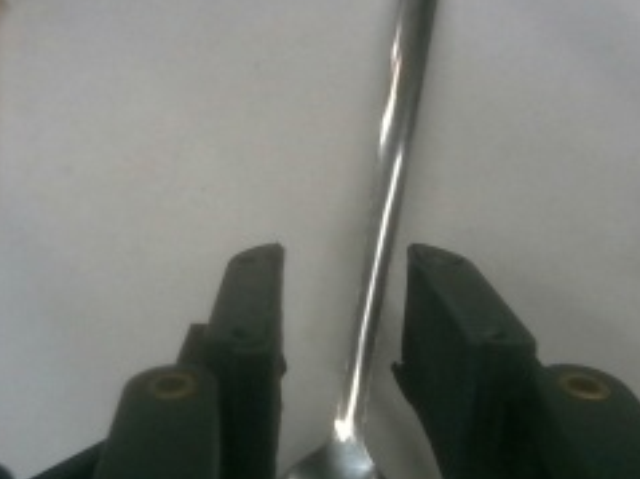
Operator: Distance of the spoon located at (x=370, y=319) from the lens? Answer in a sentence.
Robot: It's roughly 126 mm from the lens.
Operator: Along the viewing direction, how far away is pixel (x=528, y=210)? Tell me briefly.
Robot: Around 131 mm.
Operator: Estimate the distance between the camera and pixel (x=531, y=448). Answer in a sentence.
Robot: Its depth is about 68 mm.
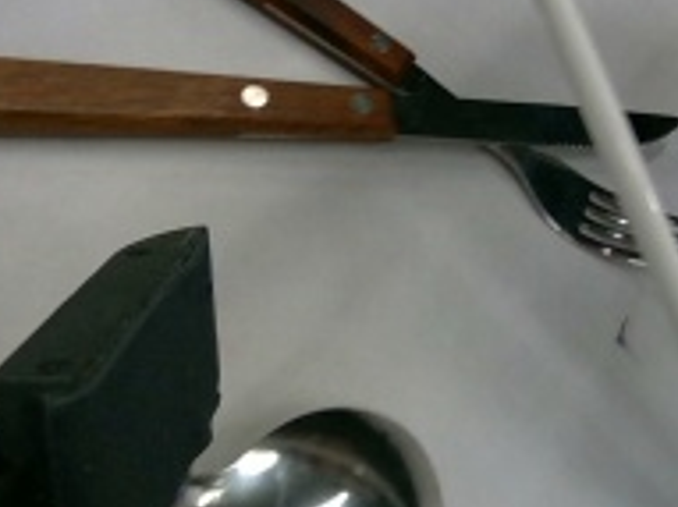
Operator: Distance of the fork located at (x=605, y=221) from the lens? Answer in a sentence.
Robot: It's roughly 217 mm from the lens.
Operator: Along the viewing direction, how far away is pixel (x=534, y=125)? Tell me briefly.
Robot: Around 215 mm.
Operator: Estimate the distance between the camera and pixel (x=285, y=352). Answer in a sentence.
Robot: Its depth is about 170 mm.
